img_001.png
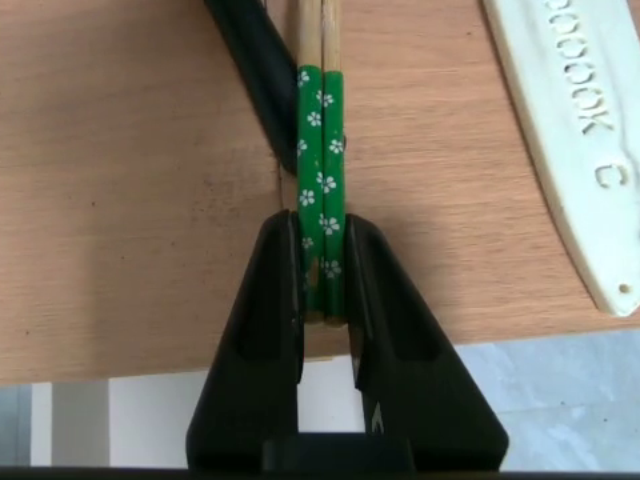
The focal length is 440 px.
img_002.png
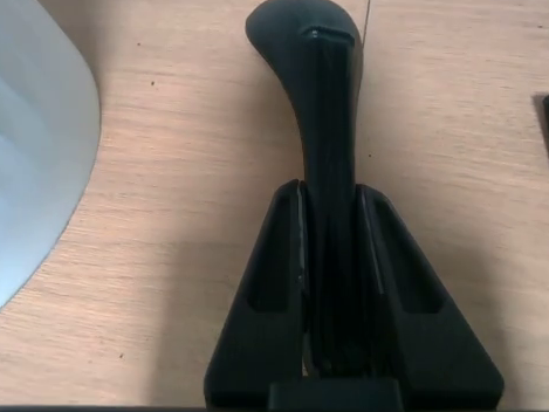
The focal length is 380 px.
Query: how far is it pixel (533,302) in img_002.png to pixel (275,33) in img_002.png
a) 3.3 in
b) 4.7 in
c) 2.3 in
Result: b)
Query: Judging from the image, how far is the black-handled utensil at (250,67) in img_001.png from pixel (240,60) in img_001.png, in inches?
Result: 0.2 in
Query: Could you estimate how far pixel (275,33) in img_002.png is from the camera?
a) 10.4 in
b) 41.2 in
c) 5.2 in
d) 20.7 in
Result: c)
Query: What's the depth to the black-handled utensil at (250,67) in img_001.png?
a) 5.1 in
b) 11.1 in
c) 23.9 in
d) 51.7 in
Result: a)
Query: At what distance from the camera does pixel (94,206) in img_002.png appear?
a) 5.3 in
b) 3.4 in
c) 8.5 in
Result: a)
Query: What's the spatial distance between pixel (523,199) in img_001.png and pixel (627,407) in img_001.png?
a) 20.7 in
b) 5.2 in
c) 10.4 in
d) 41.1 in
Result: d)
